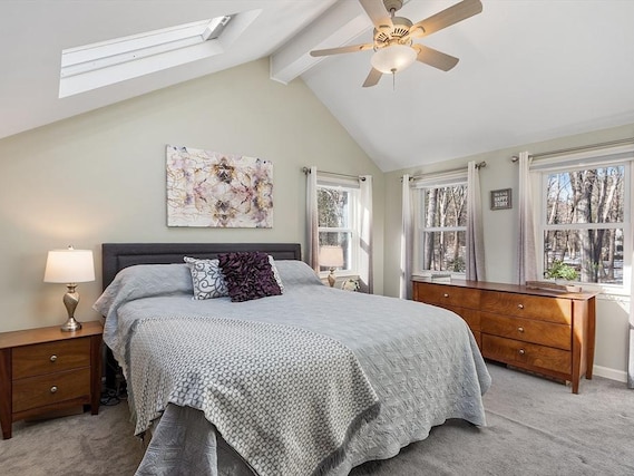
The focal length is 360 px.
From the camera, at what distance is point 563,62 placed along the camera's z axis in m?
2.83

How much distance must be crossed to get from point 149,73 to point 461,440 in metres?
3.34

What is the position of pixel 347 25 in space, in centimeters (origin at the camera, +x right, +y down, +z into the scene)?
(25, -173, 288)

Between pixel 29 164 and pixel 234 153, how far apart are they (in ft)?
5.51

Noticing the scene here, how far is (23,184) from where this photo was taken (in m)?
2.66

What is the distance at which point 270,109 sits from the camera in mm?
3973

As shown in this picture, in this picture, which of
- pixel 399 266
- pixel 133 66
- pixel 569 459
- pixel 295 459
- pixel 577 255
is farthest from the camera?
pixel 399 266

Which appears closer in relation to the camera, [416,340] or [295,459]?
[295,459]

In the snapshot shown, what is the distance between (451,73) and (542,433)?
300 cm

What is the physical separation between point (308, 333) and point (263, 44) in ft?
9.33

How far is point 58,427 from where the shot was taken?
233 cm

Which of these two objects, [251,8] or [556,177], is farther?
[556,177]

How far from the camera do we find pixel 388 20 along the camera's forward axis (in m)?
2.05

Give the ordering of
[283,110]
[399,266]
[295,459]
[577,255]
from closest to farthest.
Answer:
[295,459]
[577,255]
[283,110]
[399,266]

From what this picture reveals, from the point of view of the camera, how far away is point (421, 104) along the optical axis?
3.83m

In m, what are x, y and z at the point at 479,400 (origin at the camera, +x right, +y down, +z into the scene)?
(1.01, 1.01, 2.20)

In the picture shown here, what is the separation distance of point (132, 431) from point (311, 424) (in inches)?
56.8

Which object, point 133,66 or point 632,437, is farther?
point 133,66

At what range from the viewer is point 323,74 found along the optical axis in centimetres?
402

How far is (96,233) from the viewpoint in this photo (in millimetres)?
2956

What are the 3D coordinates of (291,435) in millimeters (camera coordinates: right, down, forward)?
(-100, 777, 1400)

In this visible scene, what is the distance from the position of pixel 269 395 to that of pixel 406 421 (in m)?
0.93

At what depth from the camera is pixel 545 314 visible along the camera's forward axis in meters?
3.03
